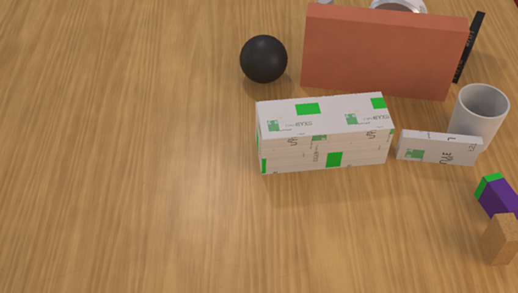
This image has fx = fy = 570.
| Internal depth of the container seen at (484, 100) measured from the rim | 6 centimetres |
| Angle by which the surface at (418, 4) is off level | 38° |
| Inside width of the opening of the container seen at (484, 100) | 6 centimetres |
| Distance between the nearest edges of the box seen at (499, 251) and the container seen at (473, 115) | 12 centimetres |
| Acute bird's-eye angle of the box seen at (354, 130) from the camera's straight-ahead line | 82° |
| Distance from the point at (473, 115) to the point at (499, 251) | 16 centimetres |
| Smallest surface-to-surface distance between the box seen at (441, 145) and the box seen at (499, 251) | 10 centimetres |
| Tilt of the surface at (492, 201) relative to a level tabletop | 90° |
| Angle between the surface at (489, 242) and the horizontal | 90° |
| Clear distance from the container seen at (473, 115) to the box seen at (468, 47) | 7 centimetres |
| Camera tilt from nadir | 41° |
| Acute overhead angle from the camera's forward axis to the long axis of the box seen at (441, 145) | 84° |
